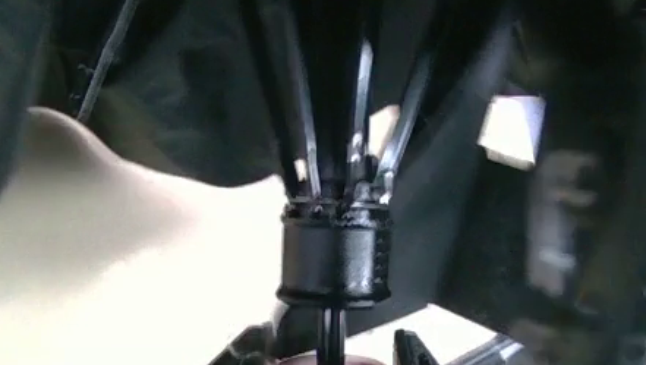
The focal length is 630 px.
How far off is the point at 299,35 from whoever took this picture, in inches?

Estimated at 4.2 inches.

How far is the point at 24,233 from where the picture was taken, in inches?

The camera is 15.3 inches from the point at 24,233.

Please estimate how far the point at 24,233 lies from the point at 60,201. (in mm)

Straight line: 30 millimetres.

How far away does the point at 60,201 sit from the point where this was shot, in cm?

I'd estimate 40.7 centimetres.

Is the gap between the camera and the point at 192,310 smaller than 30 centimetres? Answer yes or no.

No.

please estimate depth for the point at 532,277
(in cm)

About 17.5 centimetres.

